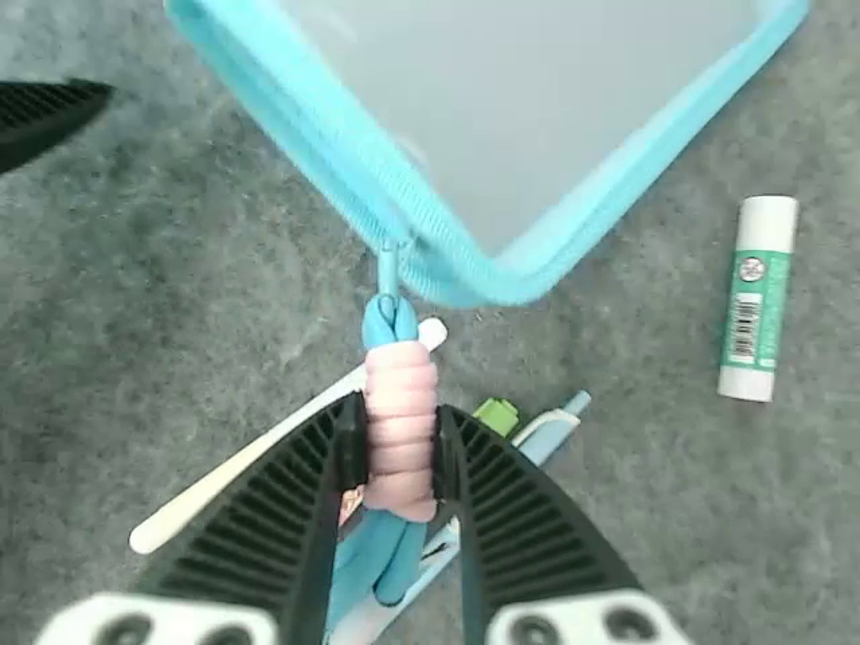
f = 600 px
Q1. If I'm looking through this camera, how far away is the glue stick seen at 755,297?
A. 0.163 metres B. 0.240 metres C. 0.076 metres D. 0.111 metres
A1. B

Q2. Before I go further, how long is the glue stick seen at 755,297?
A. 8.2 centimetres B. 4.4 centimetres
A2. A

